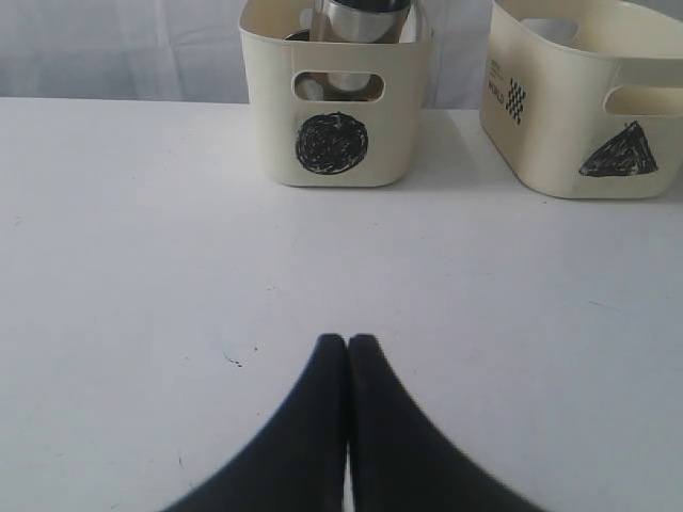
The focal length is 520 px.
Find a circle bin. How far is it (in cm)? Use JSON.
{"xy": [333, 107], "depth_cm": 45.8}
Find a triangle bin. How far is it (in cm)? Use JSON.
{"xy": [587, 107], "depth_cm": 44.7}
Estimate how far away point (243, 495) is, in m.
0.06
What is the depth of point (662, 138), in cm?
46.4
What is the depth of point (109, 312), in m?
0.36
